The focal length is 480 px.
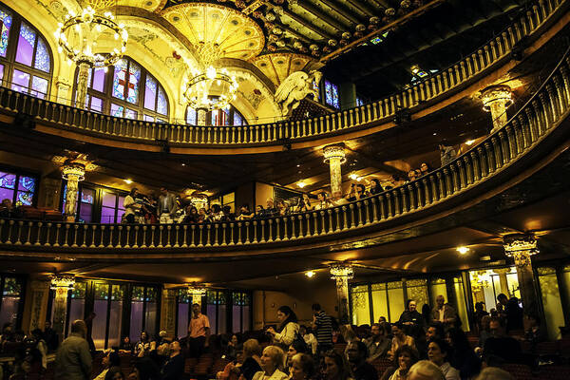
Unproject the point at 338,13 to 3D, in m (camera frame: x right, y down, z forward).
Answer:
(2.17, -7.12, 19.23)

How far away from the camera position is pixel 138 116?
63.6 feet

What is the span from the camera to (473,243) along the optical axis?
44.9 feet

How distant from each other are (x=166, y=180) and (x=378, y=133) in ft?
29.4

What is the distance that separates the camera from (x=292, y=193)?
70.0 feet

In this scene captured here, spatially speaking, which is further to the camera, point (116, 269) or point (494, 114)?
point (116, 269)

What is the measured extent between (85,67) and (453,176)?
1315 centimetres

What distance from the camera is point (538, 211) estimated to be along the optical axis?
34.3ft

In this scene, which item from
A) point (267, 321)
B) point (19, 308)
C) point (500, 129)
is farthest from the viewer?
point (267, 321)

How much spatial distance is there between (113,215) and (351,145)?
32.9 feet

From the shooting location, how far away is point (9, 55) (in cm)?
1612

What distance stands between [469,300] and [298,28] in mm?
12913

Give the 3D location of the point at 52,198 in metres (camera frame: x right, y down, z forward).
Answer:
(-8.52, 0.30, 17.45)

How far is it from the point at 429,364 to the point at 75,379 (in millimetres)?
4614

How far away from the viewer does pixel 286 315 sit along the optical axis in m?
6.34

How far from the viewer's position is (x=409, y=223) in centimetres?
1225

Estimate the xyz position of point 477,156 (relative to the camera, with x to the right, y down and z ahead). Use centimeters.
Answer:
(416, -73, 1029)

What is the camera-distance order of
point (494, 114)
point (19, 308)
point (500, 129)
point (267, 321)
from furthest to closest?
point (267, 321)
point (19, 308)
point (494, 114)
point (500, 129)

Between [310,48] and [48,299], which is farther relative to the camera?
[310,48]

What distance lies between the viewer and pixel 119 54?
51.0ft

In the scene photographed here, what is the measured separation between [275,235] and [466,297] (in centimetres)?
814

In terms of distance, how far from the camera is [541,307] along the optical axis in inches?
622

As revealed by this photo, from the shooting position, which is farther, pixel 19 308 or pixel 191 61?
pixel 191 61
